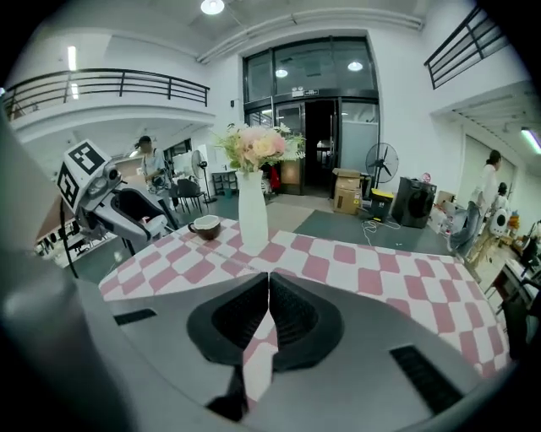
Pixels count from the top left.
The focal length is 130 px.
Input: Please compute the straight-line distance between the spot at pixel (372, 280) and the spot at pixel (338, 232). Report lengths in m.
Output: 1.654 m
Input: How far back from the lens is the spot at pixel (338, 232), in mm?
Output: 1730 mm
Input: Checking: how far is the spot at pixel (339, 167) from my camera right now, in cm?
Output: 270.9 cm
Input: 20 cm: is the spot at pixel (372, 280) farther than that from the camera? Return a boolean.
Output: true
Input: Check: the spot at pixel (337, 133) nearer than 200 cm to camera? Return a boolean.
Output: false
